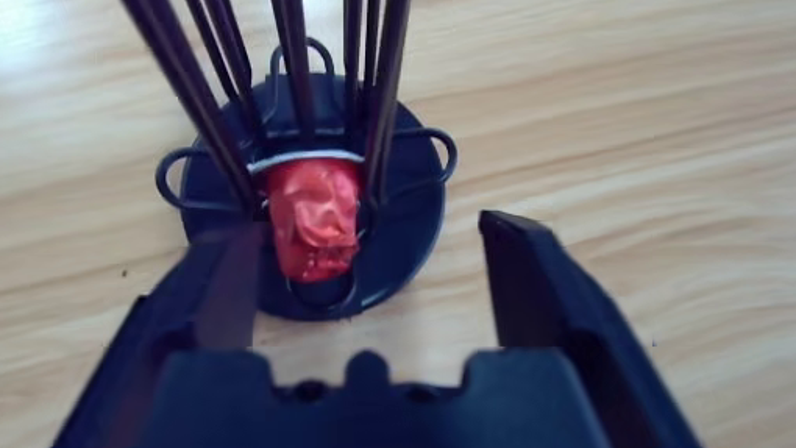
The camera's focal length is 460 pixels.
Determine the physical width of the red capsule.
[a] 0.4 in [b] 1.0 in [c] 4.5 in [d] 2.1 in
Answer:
b
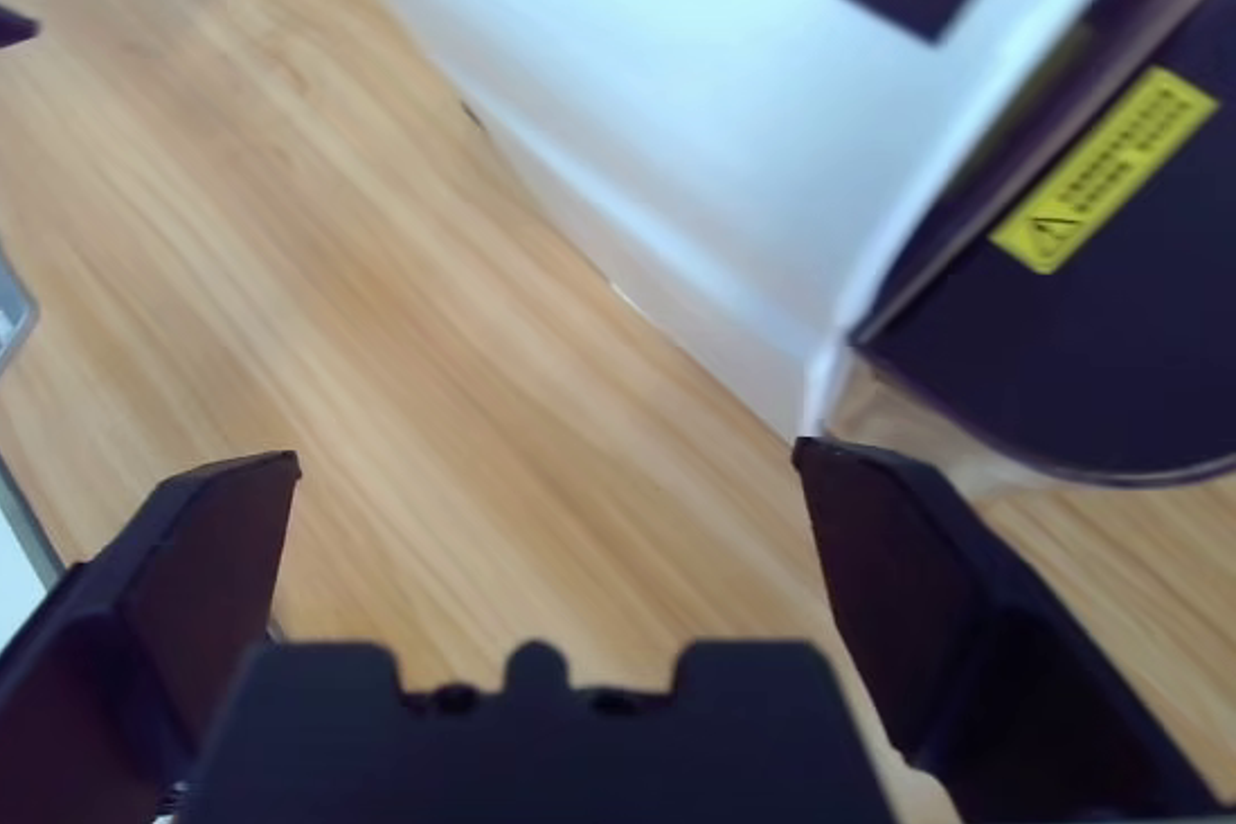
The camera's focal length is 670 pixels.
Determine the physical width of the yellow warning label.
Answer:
0.6 in
